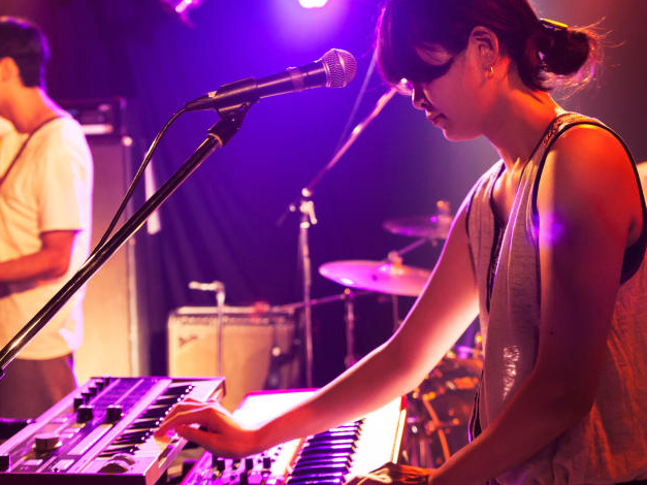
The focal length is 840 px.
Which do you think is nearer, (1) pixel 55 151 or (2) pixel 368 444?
(2) pixel 368 444

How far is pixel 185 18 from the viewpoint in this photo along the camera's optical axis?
6.63 meters

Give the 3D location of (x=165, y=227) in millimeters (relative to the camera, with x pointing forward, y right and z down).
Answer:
(7106, -1317, -128)

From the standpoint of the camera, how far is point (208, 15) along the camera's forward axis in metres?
6.95

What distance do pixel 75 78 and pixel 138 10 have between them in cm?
79

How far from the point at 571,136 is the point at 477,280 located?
44 centimetres

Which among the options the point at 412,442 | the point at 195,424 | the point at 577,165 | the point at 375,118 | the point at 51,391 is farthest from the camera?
the point at 375,118

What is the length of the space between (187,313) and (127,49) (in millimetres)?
2338

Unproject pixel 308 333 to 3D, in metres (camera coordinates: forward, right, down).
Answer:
(6.12, -0.11, 0.66)

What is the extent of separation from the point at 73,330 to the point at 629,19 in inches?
181

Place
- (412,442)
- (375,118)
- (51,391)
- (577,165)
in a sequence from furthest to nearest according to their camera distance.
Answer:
(375,118), (412,442), (51,391), (577,165)

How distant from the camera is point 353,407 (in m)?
1.90

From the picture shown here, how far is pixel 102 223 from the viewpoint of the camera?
636 cm

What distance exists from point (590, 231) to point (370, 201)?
5.49 meters

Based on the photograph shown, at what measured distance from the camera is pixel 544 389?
4.27 feet

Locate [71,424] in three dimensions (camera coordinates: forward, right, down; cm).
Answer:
(210, -61, 44)

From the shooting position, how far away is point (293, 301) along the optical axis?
700 cm

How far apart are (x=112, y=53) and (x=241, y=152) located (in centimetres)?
138

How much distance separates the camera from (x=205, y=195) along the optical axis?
7.04 m

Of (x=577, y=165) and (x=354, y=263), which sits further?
(x=354, y=263)

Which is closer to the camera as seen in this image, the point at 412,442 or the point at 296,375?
the point at 412,442

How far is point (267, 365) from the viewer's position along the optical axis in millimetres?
6180

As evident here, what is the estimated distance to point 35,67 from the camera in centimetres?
346
